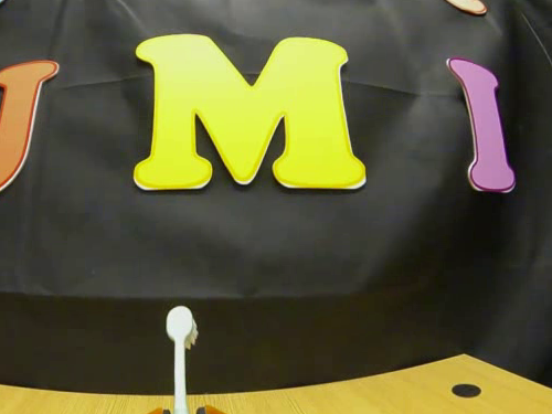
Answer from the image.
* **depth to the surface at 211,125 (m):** 0.511
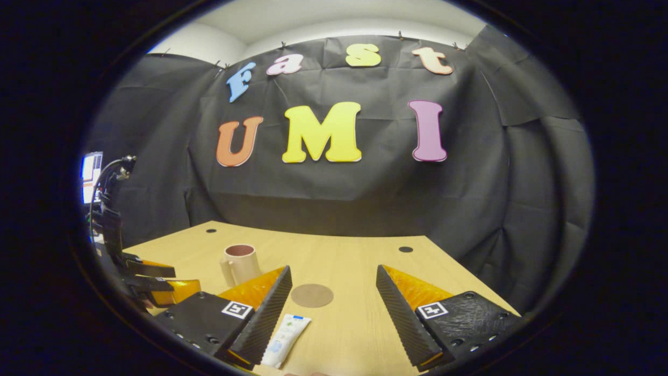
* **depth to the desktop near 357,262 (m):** 0.483
